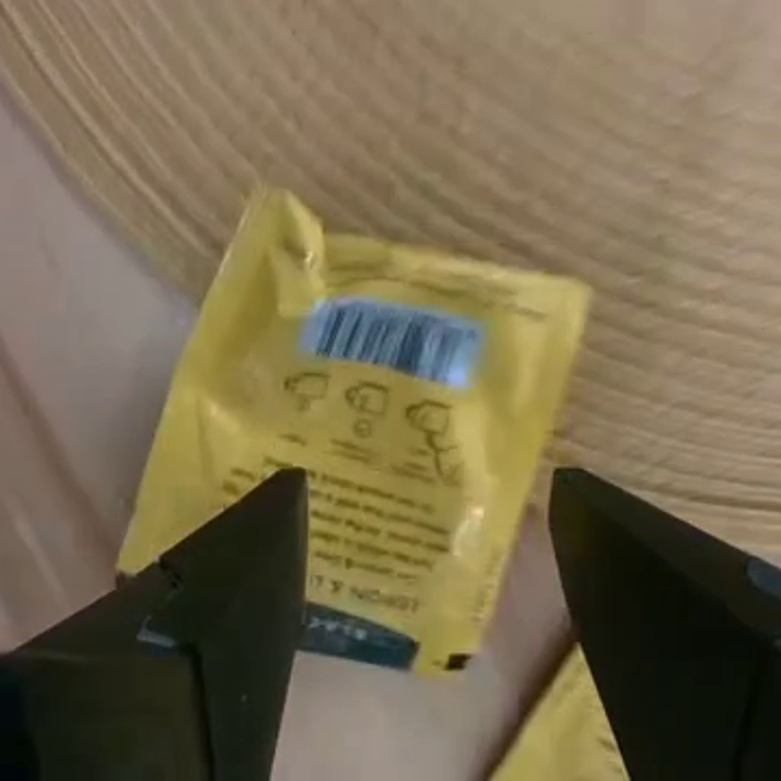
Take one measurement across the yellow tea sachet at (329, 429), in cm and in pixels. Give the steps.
Actual size ≈ 6.3 cm
Edge pixels: (173, 381), (529, 492)
Size in pixels = sqrt((529 - 173)^2 + (492 - 381)^2) = 373 px
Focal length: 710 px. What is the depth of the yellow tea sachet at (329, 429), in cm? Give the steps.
Depth = focal length * actual size / size in pixels = 710 * 6.3 / 373 = 12.0 cm
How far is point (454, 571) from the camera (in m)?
0.123
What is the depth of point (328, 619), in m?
0.123
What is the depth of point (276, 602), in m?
0.083
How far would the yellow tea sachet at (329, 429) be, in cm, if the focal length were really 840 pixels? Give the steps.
Depth = focal length * actual size / size in pixels = 840 * 6.3 / 373 = 14.2 cm
